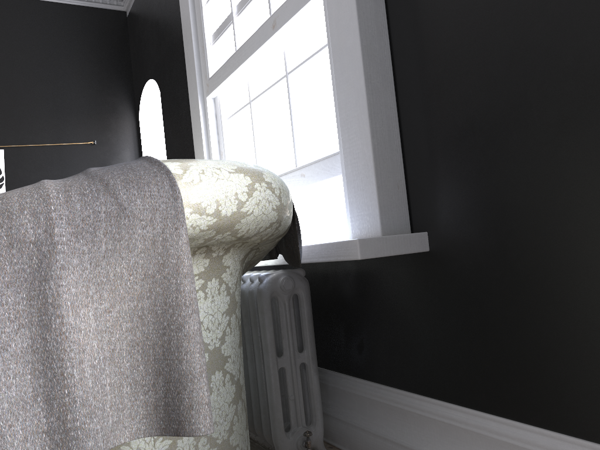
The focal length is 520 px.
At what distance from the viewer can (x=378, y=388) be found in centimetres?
209

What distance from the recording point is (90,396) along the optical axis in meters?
0.89

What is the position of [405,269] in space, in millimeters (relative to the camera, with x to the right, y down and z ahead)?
(386, 124, 1898)

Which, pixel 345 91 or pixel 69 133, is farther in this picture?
pixel 69 133

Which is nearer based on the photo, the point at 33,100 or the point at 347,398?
the point at 347,398

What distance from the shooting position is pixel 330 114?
2.19m

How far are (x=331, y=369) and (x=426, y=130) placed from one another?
3.94 ft

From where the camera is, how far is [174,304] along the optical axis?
38.9 inches

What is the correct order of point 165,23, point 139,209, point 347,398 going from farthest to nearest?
point 165,23 > point 347,398 > point 139,209

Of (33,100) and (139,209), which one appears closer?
(139,209)

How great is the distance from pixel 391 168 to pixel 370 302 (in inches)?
22.7

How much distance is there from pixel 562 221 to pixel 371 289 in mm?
872

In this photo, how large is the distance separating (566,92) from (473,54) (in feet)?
1.11

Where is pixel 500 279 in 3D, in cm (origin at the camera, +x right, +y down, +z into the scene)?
(59, 13, 154)

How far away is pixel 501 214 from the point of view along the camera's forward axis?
4.97ft

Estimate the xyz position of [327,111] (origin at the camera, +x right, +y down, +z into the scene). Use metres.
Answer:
(0.12, -0.53, 2.21)

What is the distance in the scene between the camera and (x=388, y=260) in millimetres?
1983

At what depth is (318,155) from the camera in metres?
2.30

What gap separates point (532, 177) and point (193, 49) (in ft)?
8.14

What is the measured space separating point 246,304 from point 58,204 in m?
1.40

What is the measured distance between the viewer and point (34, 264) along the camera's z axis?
866mm

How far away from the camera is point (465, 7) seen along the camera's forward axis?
1.57 m

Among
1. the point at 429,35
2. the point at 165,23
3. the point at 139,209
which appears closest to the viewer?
the point at 139,209
